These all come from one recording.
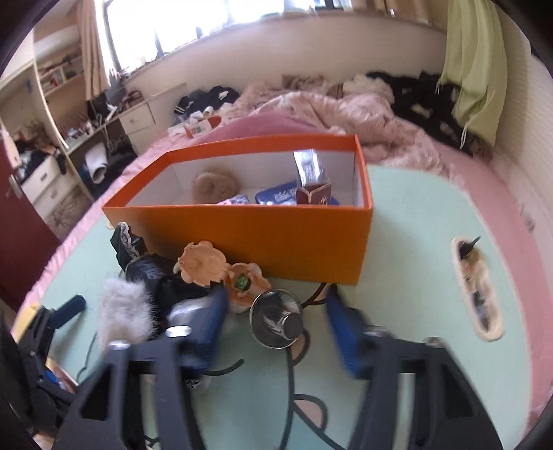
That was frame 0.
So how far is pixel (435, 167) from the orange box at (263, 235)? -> About 607 mm
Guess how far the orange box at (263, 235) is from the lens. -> About 126 mm
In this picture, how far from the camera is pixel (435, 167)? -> About 466 mm
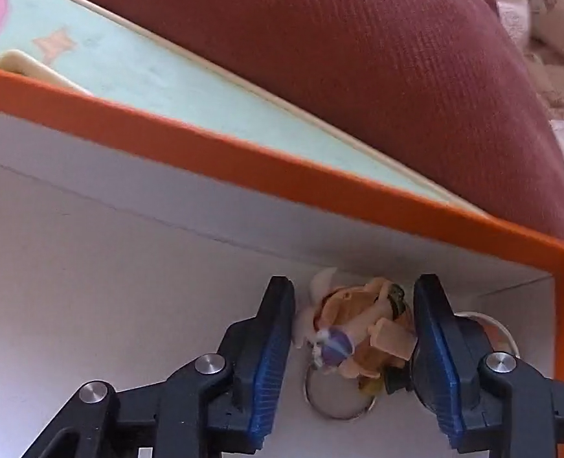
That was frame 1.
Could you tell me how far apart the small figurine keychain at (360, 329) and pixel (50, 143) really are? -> About 100 mm
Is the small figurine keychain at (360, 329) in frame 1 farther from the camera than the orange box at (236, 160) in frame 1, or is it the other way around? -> The small figurine keychain
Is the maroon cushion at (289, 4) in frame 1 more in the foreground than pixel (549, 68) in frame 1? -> Yes
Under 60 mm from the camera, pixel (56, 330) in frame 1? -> No
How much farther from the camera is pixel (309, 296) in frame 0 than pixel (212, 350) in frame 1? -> 22 mm
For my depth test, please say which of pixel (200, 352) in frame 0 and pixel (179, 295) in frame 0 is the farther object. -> Pixel (179, 295) in frame 0
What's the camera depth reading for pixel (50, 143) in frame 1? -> About 92 mm
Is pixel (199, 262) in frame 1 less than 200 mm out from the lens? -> Yes
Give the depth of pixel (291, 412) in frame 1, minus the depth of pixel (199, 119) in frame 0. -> -874 mm
